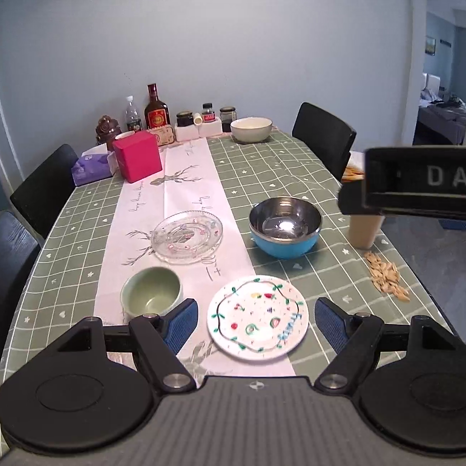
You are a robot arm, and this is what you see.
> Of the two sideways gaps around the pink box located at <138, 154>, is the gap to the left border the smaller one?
yes
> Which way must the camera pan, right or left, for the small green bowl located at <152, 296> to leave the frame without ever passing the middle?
right
